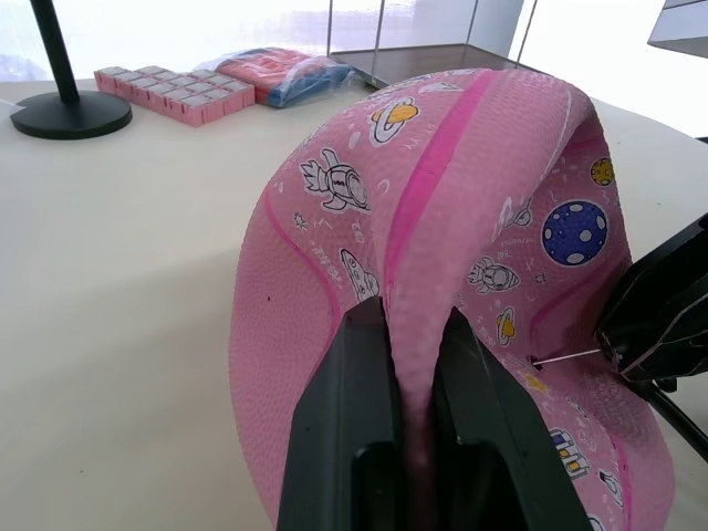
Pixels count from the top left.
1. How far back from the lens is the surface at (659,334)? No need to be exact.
Roughly 14 cm from the viewpoint.
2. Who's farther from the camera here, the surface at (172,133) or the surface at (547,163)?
The surface at (172,133) is further away.
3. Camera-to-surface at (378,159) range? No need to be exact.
Roughly 8 cm from the viewpoint.
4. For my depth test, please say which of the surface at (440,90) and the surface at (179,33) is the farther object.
Farther: the surface at (179,33)
